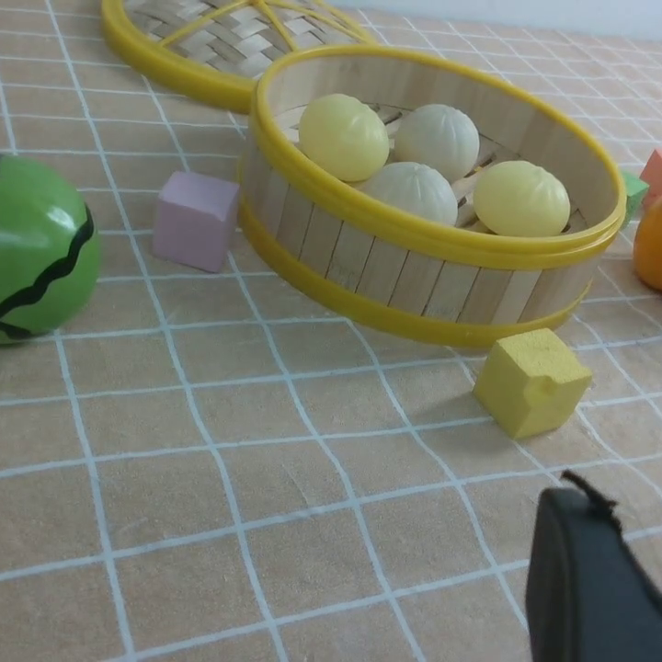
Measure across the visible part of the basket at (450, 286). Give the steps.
Actual size ≈ 19.6 cm
Opposite edges: (248, 139), (600, 257)
Size in the image = sqrt((600 - 248)^2 + (257 - 139)^2) = 371 px
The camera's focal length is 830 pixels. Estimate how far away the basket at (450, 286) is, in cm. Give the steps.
Distance = focal length * actual size / size in the image = 830 * 19.6 / 371 = 43.8 cm
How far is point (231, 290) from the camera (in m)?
0.426
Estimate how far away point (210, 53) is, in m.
0.584
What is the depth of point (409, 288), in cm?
41.2
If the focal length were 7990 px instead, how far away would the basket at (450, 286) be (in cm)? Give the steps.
Distance = focal length * actual size / size in the image = 7990 * 19.6 / 371 = 422.1 cm
